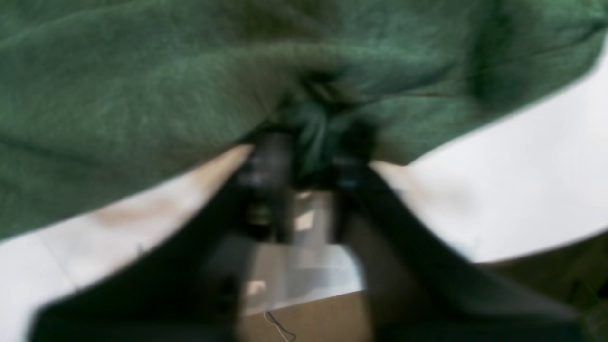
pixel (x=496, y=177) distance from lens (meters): 0.127
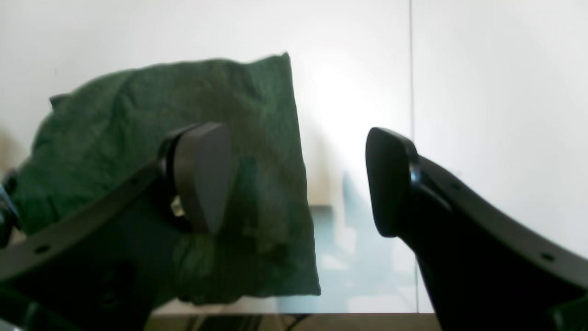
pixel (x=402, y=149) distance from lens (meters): 0.076
